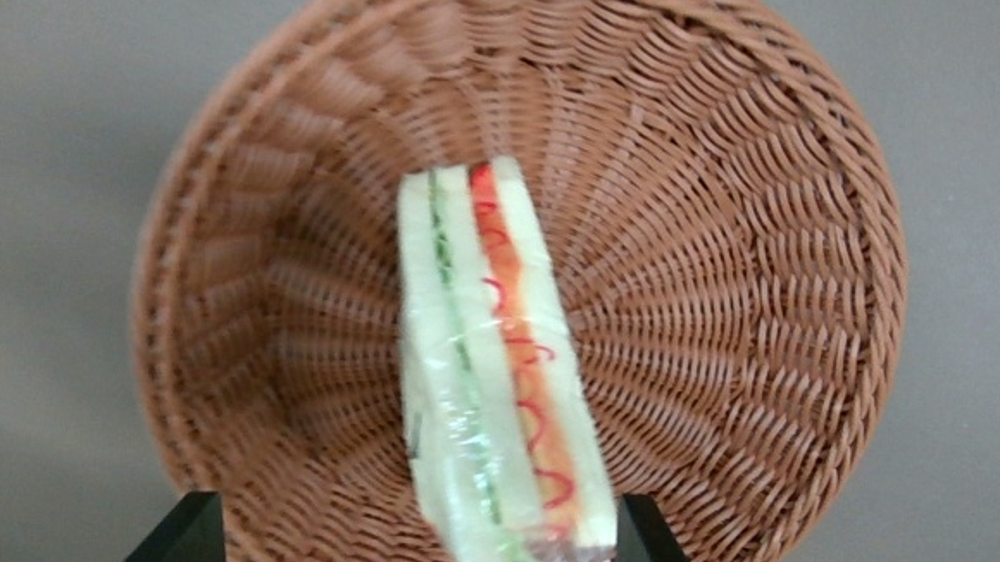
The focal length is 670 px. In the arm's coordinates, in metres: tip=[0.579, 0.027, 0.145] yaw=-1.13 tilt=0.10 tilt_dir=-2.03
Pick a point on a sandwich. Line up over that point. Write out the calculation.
Sandwich: at (497, 387)
Where the gripper would land: (425, 420)
Error right in the picture ≈ 0.023 m
Error up in the picture ≈ 0.010 m
Picture right, in the arm's axes = (cos(yaw), sin(yaw)) = (cos(-1.13), sin(-1.13)) = (0.427, -0.904)
Picture up, in the arm's axes = (-sin(yaw), cos(yaw)) = (0.904, 0.427)
Move = error right × picture right + error up × picture up = 0.023 × (0.427, -0.904) + 0.010 × (0.904, 0.427) = (0.019, -0.017) m
New position = tip + move = (0.579, 0.027) + (0.019, -0.017) = (0.598, 0.010) m
Distance to move = √(0.019² + (-0.017)²) = 0.025 m
Lined up to begin with (within 0.02 m)? 0.025 ≥ 0.02, so no
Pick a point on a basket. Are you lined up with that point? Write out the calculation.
Basket: at (747, 212)
Where the gripper would land: (425, 420)
Error right in the picture ≈ 0.140 m
Error up in the picture ≈ 0.051 m
Picture right, in the arm's axes = (cos(yaw), sin(yaw)) = (cos(-1.13), sin(-1.13)) = (0.427, -0.904)
Picture up, in the arm's axes = (-sin(yaw), cos(yaw)) = (0.904, 0.427)
Move = error right × picture right + error up × picture up = 0.140 × (0.427, -0.904) + 0.051 × (0.904, 0.427) = (0.106, -0.105) m
New position = tip + move = (0.579, 0.027) + (0.106, -0.105) = (0.685, -0.078) m
Distance to move = √(0.106² + (-0.105)²) = 0.149 m
Lined up (within 0.02 m)? 0.149 ≥ 0.02, so no
